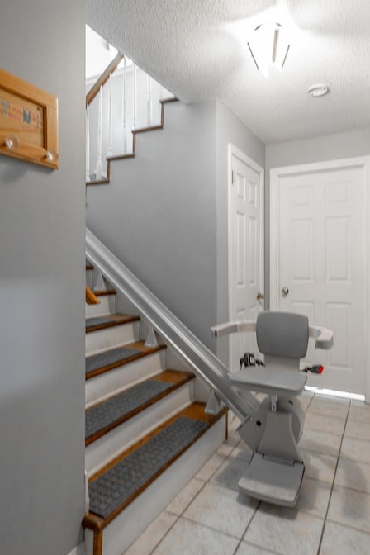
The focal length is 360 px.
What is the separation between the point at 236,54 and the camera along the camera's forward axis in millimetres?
2106

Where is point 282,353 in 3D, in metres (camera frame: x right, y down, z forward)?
(0.62, 0.48, 2.31)

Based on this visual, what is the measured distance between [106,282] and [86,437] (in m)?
1.55

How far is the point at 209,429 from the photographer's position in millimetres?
2386

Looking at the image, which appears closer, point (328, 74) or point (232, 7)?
point (232, 7)

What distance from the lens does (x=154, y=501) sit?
1.83 m

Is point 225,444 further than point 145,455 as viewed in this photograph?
Yes

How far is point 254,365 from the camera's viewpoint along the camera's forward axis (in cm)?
245

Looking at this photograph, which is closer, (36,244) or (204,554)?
(36,244)

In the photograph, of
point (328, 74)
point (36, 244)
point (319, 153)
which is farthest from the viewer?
point (319, 153)

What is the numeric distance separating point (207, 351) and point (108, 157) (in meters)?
1.86

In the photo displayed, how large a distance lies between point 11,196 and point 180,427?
1.72 m

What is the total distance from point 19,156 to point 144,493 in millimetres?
1555

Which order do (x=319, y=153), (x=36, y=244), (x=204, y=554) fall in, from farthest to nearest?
(x=319, y=153) > (x=204, y=554) > (x=36, y=244)

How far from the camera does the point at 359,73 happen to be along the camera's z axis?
2.34 m

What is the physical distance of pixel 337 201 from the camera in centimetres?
347

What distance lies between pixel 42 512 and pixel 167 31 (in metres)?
2.28

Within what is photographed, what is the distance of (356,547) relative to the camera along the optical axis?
166 centimetres

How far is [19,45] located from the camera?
1235 mm

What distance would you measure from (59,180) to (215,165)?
1569mm

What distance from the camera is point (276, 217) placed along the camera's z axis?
374 cm

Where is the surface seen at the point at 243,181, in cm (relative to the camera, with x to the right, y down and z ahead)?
(53, -88, 326)

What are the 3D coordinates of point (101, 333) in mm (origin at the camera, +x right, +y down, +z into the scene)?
(-584, 389, 2600)
